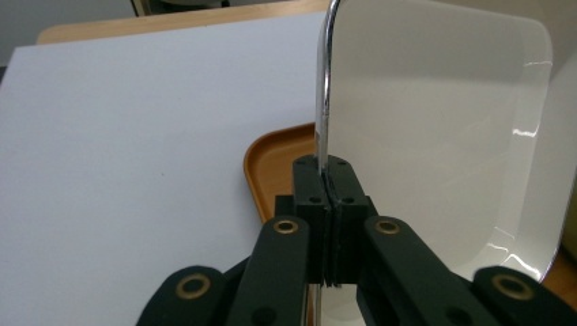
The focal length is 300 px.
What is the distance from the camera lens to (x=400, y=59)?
0.152m

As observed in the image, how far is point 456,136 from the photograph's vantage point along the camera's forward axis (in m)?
0.168

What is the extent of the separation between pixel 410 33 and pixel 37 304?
0.245m

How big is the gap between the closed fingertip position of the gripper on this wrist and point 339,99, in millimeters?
50

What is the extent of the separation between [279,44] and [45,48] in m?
0.259

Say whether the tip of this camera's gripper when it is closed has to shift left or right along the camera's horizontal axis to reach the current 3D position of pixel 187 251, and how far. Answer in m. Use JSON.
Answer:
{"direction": "left", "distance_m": 0.073}

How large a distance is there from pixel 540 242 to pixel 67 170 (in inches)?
12.48

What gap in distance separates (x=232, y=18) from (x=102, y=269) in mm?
369

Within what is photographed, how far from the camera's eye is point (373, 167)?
151 millimetres

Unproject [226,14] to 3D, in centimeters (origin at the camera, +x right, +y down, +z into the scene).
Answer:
(-9.2, -21.9, 43.1)

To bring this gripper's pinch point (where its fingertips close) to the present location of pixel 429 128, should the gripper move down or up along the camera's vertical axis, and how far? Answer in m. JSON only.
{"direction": "up", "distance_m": 0.027}

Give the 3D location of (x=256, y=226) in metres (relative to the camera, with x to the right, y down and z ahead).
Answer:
(-0.022, 0.042, 0.197)

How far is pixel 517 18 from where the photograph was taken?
167 mm

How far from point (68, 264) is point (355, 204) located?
18.5 centimetres

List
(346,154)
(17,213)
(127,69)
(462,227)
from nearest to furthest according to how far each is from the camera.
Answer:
(346,154)
(462,227)
(17,213)
(127,69)

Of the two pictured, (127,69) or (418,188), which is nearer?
(418,188)

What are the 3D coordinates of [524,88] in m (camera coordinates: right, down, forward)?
(0.141, -0.045, 0.175)

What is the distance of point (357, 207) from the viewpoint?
7.8cm

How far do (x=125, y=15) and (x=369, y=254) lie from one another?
1455 millimetres

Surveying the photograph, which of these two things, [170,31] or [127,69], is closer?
[127,69]

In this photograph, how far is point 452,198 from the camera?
0.545 ft

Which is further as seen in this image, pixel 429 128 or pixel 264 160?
pixel 264 160

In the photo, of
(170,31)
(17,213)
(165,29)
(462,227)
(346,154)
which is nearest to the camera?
(346,154)

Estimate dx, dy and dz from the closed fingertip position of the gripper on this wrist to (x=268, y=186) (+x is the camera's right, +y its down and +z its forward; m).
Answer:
(-0.024, 0.010, 0.102)

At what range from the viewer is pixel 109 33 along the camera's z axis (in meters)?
0.385

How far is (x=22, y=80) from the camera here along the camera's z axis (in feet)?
0.935

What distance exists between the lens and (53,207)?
0.199 metres
